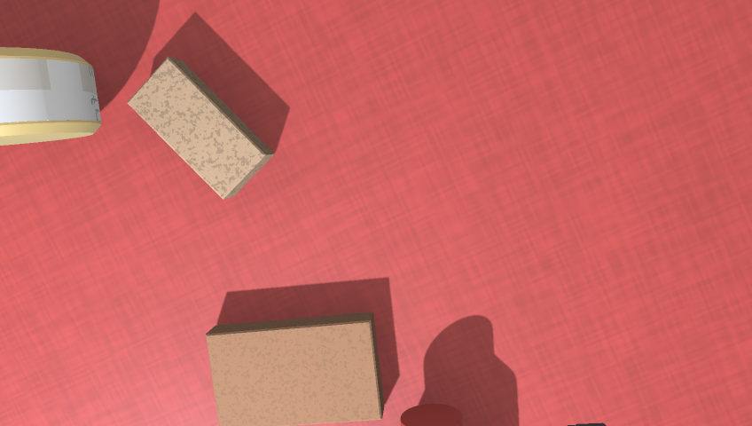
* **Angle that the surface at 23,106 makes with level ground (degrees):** 49°
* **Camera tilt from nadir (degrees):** 9°
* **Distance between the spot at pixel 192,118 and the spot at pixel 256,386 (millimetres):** 136 mm
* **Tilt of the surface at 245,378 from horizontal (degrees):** 0°
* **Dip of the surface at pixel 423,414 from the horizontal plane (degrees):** 90°
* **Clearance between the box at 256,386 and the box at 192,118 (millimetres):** 67 mm
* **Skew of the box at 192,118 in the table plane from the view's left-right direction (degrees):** 45°
